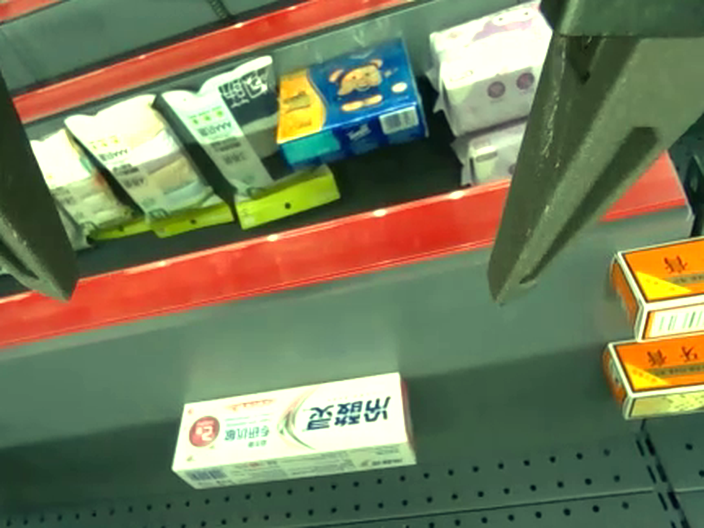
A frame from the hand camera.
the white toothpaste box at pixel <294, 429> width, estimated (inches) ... 2.8
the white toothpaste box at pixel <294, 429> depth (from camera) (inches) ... 16.4
